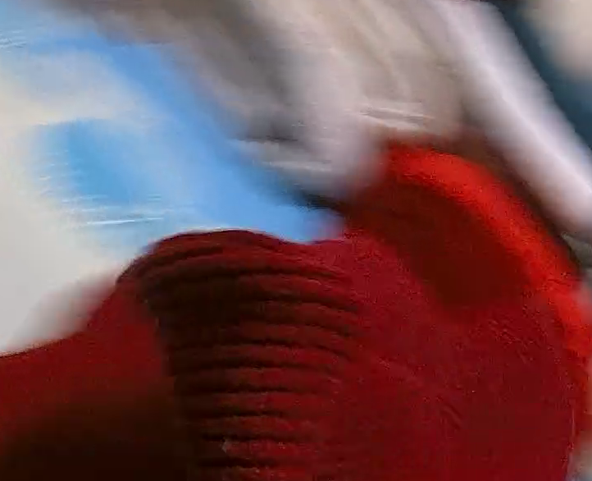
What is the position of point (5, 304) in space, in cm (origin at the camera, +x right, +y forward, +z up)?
(-16.1, 31.2, -3.1)

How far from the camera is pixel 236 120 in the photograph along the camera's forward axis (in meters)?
0.974

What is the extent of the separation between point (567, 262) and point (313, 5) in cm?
60.1

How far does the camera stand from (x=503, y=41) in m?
1.067

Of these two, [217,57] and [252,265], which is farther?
[217,57]

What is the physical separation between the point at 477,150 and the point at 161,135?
0.552 meters

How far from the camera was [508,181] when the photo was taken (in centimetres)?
99.2

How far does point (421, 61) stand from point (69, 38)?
550 mm

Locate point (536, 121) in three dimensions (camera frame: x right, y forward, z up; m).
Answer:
(0.410, 0.983, 0.213)

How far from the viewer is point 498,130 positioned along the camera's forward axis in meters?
0.989

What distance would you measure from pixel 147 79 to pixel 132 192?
1.216 feet

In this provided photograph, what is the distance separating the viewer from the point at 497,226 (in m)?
0.865

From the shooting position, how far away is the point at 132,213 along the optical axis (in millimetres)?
512

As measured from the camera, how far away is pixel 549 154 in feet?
3.164

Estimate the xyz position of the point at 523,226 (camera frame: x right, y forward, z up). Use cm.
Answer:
(35.4, 91.2, 3.1)

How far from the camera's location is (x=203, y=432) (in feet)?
0.314

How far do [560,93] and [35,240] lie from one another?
0.986m

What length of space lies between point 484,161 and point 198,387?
0.982 metres

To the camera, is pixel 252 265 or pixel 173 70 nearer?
pixel 252 265

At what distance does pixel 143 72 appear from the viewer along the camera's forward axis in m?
0.860

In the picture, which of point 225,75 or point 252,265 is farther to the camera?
point 225,75
